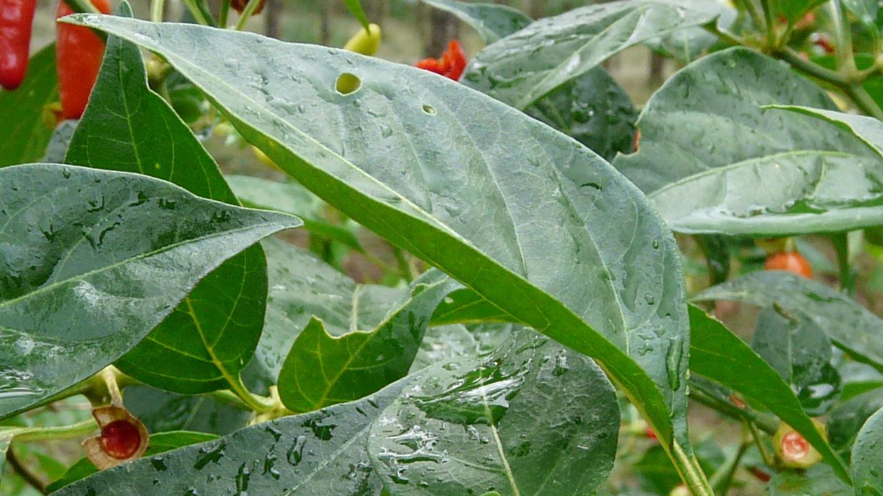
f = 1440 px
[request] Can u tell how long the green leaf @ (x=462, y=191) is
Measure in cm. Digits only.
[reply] 8
